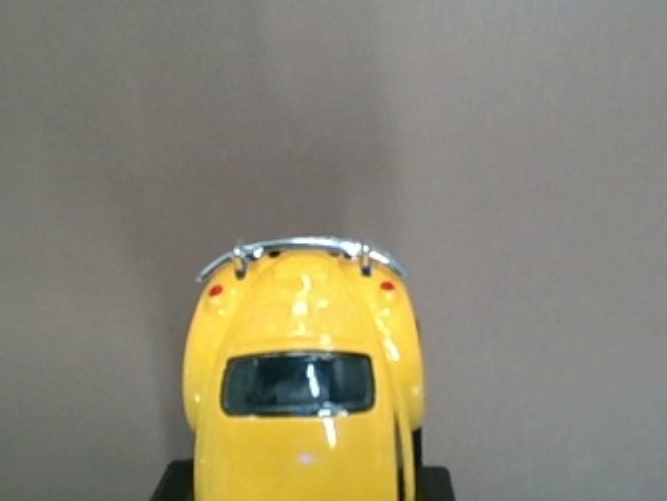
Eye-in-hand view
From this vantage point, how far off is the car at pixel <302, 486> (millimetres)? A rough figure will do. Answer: 136 mm.
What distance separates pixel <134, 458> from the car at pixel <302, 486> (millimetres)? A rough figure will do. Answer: 103 mm.
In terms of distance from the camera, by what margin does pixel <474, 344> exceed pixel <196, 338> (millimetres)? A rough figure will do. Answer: 67 mm.
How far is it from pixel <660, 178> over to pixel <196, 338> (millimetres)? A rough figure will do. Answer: 136 mm.
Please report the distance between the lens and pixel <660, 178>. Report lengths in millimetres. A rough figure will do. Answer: 210 mm.
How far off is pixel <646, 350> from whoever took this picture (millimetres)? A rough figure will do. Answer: 215 mm.
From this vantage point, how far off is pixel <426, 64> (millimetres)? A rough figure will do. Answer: 209 mm.
